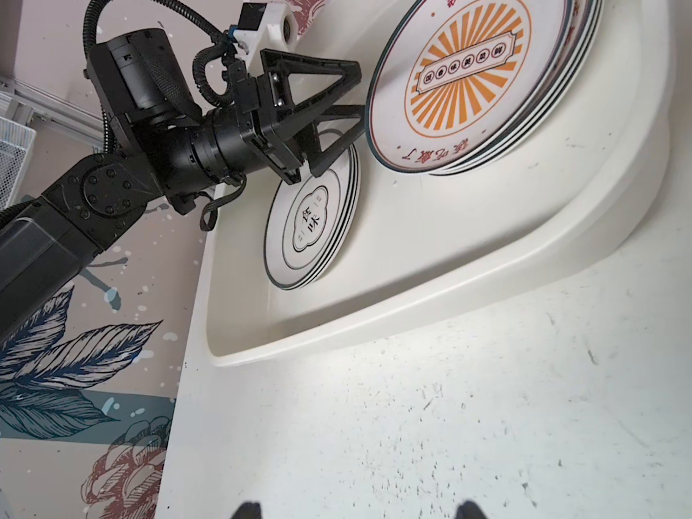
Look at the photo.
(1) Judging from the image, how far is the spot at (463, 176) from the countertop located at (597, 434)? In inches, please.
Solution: Roughly 7.8in in a straight line.
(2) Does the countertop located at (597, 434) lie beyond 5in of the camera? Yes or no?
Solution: yes
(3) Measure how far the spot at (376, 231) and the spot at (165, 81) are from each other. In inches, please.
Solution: Best guess: 8.6in.
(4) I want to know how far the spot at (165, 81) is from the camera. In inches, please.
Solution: Close to 14.0in.
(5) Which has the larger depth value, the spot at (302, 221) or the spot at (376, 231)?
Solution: The spot at (302, 221) is deeper.
